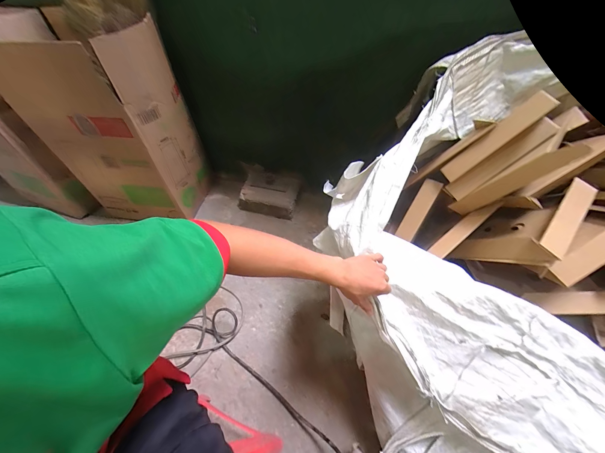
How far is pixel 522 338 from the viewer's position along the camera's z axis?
534 mm

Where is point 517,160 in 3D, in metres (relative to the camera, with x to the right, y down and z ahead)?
(0.505, -0.156, 0.611)

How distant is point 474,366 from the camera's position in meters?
0.545

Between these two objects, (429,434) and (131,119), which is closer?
(429,434)

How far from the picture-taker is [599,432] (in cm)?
51.1

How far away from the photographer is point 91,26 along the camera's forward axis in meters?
0.952

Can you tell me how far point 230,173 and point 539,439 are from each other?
1.501 m

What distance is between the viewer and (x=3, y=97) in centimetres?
91.7

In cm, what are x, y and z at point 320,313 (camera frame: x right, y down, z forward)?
(7.3, 35.4, 105.3)

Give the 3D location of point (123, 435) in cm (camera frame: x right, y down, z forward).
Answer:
(-20.9, 24.4, 30.3)

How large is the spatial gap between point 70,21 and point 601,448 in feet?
6.598

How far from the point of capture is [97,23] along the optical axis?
90.7 centimetres

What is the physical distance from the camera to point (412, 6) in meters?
0.811

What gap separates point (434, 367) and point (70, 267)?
0.651 m

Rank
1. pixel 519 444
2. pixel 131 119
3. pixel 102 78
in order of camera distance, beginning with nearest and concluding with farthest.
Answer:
pixel 519 444 < pixel 102 78 < pixel 131 119

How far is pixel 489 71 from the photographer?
0.646 metres

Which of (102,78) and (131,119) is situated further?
(131,119)

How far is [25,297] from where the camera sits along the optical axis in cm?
12.7

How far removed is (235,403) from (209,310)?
1.147ft

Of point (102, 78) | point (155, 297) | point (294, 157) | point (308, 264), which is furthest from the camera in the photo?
point (294, 157)

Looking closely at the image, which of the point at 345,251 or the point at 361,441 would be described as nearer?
the point at 345,251

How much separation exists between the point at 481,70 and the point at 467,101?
70 millimetres

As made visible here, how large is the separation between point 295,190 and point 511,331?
1.097 m
